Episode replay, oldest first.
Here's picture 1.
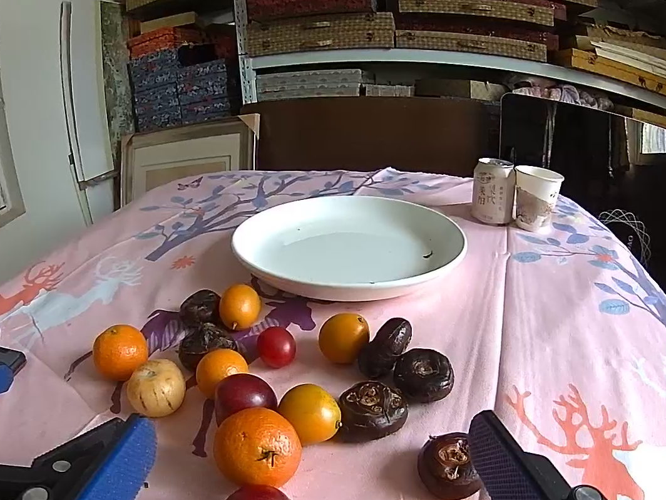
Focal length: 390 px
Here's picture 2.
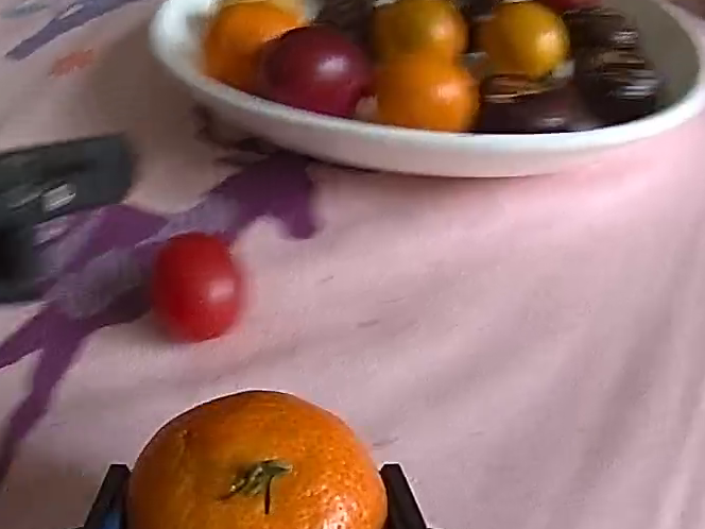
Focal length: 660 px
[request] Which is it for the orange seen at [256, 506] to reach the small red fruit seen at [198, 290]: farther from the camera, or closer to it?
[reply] farther
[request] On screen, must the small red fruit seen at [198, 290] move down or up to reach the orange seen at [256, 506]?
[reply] down
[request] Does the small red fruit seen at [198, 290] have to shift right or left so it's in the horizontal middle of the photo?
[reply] right
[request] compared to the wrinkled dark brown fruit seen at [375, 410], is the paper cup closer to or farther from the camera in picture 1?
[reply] farther
